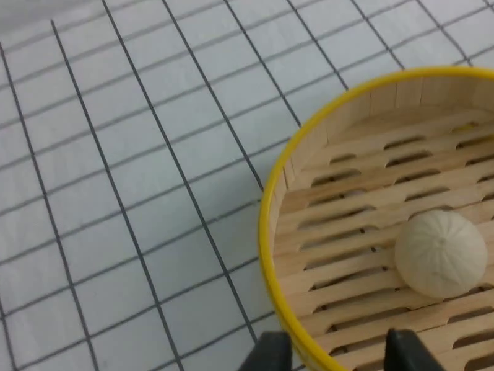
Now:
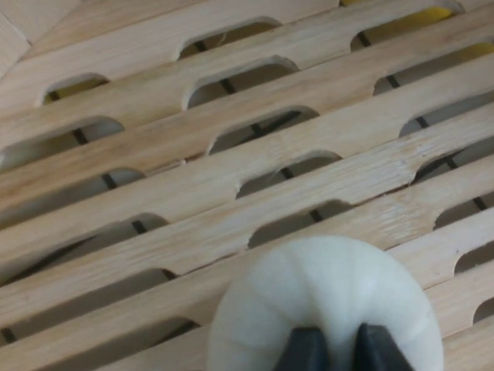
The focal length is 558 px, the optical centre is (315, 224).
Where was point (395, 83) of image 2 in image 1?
[474, 162]
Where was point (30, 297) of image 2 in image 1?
[321, 231]
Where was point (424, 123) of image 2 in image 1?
[487, 178]
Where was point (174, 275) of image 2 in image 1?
[378, 228]
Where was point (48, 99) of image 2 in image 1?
[332, 162]
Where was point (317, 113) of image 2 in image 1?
[440, 171]
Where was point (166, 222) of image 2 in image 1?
[375, 208]
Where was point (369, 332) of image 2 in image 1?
on the gripper
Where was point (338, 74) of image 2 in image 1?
[450, 157]
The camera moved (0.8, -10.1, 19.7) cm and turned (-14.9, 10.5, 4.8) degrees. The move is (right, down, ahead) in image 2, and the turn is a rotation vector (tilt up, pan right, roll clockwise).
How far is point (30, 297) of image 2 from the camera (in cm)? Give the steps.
In image 1: (321, 231)
Lens distortion: small
Corrected for the turn = (321, 231) rotated by (14.9, -10.5, -4.8) degrees = (210, 86)
Parallax in y = 86 - 297 = -211 px
Pixels from centre = 86 - 224 = -138 px
Depth = (focal length * move down - pixels from centre * move ahead) / parallax = (558 * (-10.1) - (-138) * 19.7) / (-211) = (-5635.8 - (-2718.6)) / (-211) = -2917.2 / (-211) = 13.8 cm
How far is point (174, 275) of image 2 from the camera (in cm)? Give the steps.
In image 1: (378, 228)
Lens distortion: small
Corrected for the turn = (378, 228) rotated by (14.9, -10.5, -4.8) degrees = (269, 79)
Parallax in y = 79 - 275 = -196 px
Pixels from centre = 79 - 224 = -145 px
Depth = (focal length * move down - pixels from centre * move ahead) / parallax = (558 * (-10.1) - (-145) * 19.7) / (-196) = (-5635.8 - (-2856.5)) / (-196) = -2779.3 / (-196) = 14.2 cm
